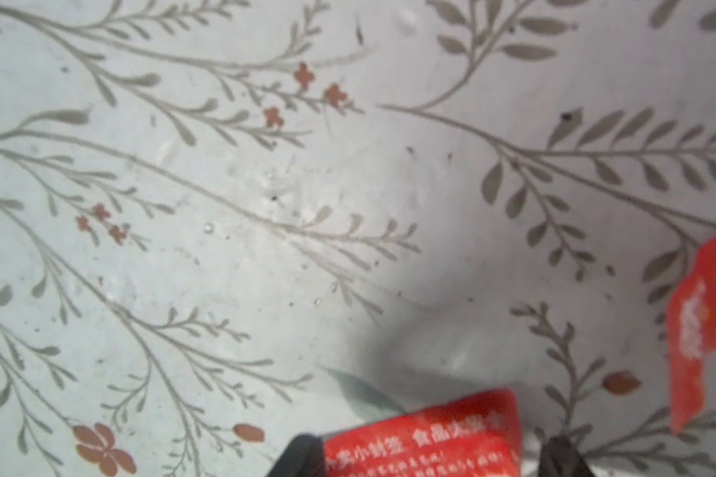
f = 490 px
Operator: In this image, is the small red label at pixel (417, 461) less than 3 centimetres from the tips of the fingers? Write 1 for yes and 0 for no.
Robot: 1
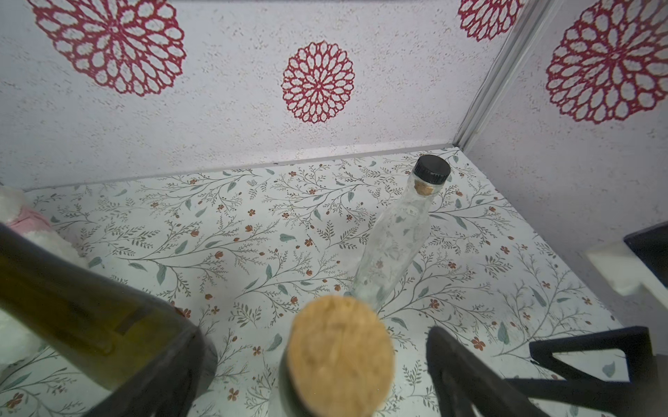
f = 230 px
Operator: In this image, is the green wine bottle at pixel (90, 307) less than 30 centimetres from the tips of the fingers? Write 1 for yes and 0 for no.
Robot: 1
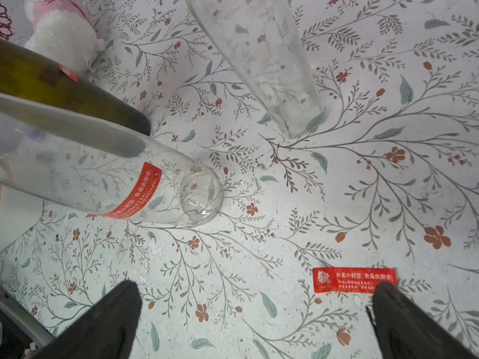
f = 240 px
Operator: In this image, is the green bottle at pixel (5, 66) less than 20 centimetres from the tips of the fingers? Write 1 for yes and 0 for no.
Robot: 0
